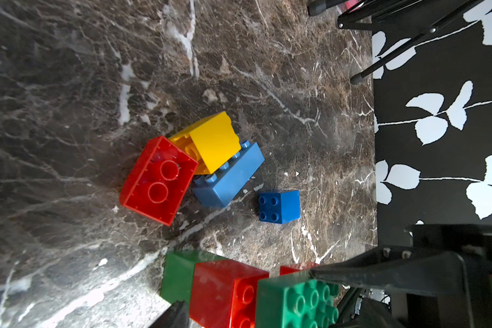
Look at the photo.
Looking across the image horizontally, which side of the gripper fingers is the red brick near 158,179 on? left
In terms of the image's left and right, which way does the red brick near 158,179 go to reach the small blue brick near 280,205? right
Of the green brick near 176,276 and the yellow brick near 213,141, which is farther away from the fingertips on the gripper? the yellow brick
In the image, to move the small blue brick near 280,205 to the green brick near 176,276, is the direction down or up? down
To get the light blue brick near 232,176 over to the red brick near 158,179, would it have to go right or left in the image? left
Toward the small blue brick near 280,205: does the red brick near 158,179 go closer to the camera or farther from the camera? farther
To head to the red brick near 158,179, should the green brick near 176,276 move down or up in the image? up
